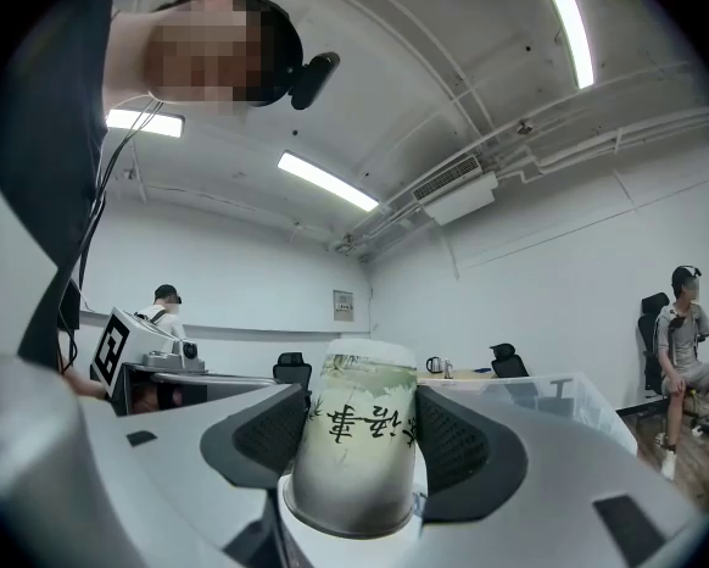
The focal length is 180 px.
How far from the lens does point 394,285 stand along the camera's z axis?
10.842ft

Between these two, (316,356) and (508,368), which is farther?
(316,356)

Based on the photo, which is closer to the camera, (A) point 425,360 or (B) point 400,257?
(A) point 425,360

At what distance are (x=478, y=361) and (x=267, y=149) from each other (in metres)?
3.634

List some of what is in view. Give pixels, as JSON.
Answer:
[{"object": "pale green-printed paper cup", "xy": [352, 462]}]

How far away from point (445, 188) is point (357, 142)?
1.172m

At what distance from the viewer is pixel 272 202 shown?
2.446m

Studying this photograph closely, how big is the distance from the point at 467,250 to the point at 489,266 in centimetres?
40.0

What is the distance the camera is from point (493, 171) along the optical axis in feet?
5.184

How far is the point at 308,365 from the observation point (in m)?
2.084

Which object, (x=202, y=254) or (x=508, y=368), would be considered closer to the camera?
(x=508, y=368)

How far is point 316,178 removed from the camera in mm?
1753

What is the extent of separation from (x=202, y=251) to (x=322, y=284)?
1.854 m

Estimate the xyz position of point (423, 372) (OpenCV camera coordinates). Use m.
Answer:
(1.022, 1.315, 2.465)

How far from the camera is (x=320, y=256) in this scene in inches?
128.20

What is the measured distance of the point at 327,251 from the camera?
3378mm

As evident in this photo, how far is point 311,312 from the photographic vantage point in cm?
283.4

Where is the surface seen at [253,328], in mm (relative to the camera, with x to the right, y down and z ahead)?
(-1330, 576, 2233)
